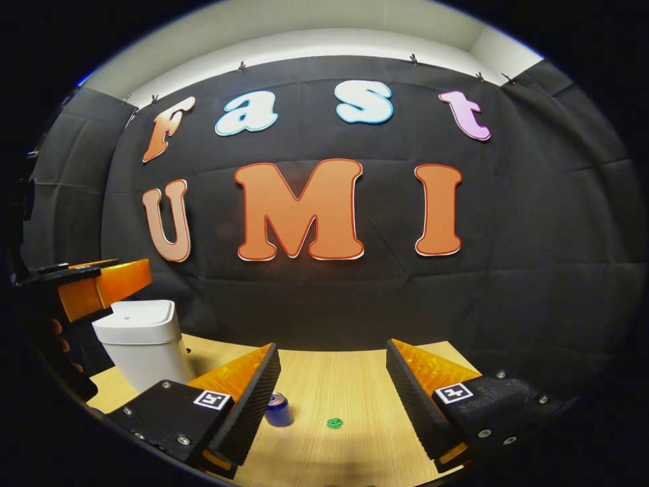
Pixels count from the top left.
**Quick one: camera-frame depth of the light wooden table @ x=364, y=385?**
about 0.454 m

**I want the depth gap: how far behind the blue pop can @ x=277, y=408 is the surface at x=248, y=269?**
about 0.326 m

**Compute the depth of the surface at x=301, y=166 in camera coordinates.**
about 0.555 m

